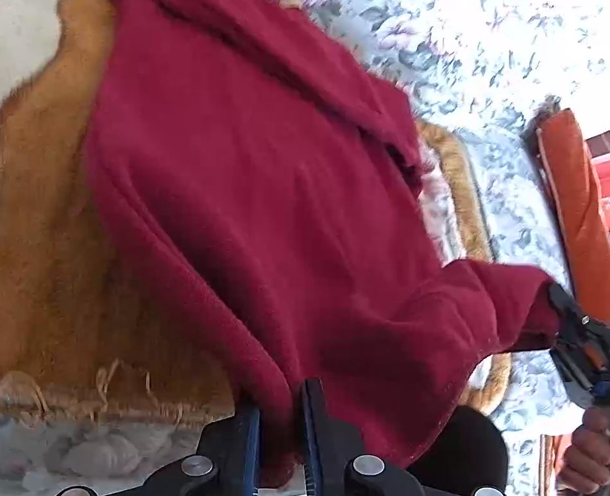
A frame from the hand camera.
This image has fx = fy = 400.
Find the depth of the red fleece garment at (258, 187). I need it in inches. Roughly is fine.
around 8 in

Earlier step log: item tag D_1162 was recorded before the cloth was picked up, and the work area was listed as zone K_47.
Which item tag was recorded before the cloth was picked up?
The item tag recorded was D_1162.

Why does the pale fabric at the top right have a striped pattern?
It isn't striped; it's floral.

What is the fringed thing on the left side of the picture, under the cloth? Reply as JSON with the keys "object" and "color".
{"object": "fringed throw or rug", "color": "golden brown"}

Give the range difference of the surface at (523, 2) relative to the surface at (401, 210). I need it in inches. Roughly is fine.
around 6 in

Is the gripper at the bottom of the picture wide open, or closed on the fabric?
It is closed on the fabric, pinching a fold between its jaws.

